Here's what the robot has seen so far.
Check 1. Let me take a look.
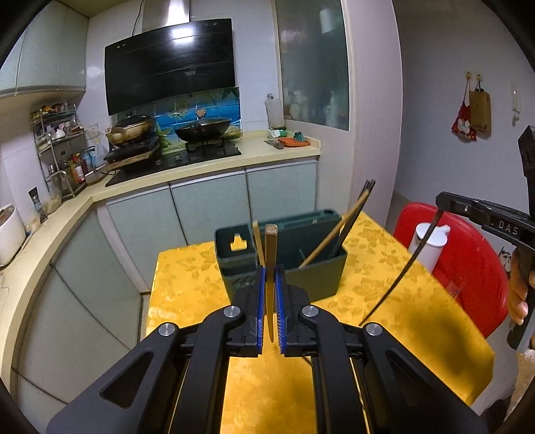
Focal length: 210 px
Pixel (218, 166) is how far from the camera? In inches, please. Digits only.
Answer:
35.1
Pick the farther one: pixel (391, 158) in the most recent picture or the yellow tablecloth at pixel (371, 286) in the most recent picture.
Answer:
pixel (391, 158) in the most recent picture
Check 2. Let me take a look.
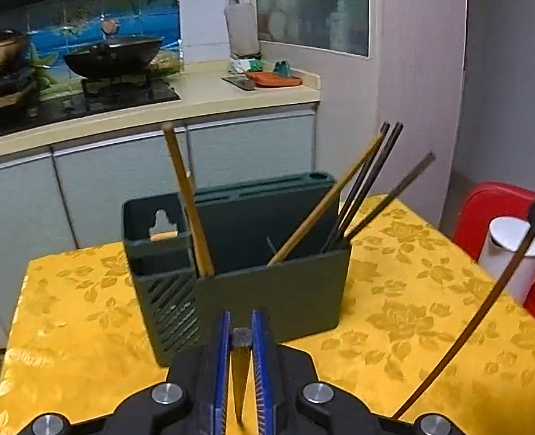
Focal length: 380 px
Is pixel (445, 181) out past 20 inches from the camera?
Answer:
Yes
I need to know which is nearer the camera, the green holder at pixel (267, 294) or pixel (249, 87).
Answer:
green holder at pixel (267, 294)
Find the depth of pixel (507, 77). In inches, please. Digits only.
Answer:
68.3
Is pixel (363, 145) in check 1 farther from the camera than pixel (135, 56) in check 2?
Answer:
No
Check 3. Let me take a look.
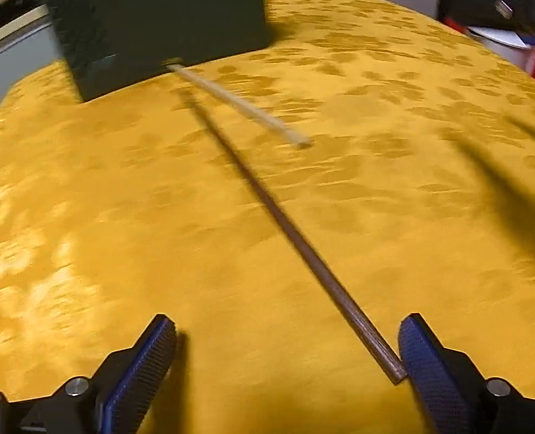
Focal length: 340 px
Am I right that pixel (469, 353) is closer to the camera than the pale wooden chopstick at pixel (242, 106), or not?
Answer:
Yes
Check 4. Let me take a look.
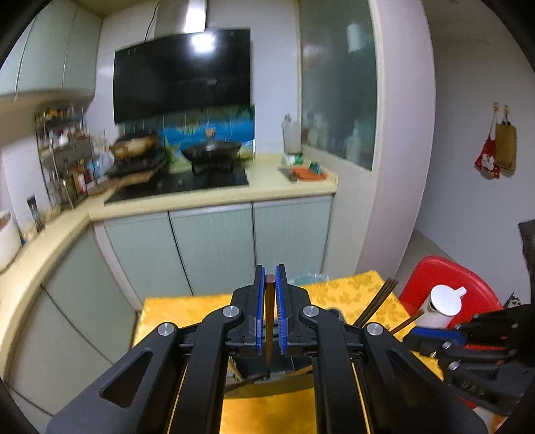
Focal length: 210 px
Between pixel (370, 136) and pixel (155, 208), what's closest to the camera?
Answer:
pixel (370, 136)
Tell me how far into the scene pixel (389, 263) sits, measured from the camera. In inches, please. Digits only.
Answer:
34.0
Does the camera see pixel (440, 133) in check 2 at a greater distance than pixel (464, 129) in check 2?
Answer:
No
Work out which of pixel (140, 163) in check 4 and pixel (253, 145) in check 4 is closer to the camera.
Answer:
pixel (140, 163) in check 4
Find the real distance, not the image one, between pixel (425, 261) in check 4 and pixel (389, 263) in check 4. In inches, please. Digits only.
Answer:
10.4
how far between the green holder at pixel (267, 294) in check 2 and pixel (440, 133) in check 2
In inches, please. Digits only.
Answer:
32.5
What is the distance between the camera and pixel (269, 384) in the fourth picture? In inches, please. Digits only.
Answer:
8.7
